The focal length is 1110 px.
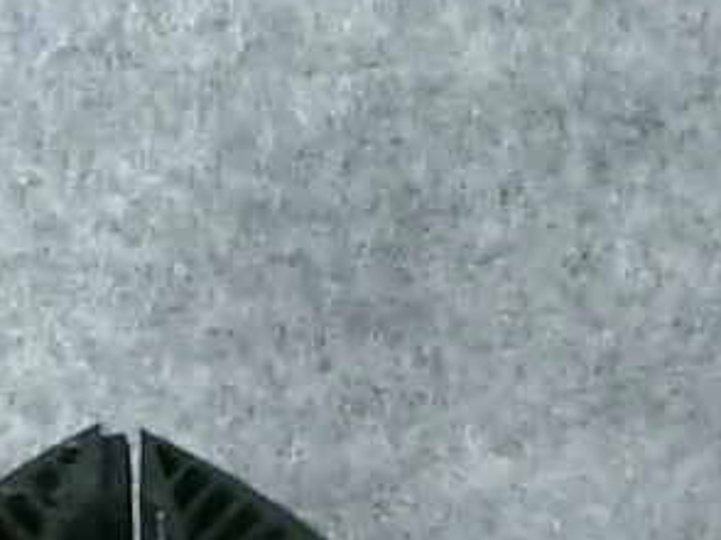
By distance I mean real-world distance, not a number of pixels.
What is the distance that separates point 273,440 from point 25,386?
0.032 m

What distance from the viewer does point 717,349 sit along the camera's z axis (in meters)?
0.151

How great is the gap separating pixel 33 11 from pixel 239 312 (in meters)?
0.044

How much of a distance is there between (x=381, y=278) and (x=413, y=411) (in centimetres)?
1.7

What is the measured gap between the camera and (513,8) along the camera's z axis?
0.143 metres

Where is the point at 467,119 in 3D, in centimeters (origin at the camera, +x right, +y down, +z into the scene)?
(1.3, -1.9, 14.3)

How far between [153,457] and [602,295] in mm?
62

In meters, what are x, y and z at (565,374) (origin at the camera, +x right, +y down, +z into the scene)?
(0.026, 0.013, 0.147)

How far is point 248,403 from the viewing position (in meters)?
0.140

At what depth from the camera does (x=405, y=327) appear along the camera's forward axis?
0.143 metres

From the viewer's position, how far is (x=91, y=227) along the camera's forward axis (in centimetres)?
13.5

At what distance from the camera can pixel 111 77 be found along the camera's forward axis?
134 millimetres

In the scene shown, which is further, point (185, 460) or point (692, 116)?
point (692, 116)

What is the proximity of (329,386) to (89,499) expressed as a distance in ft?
0.126

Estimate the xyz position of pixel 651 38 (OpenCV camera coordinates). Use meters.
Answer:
(0.035, -0.029, 0.146)

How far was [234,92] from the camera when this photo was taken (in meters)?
0.137

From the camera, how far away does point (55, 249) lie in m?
0.134

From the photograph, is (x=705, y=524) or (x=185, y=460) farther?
(x=705, y=524)

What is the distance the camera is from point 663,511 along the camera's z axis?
0.151 metres
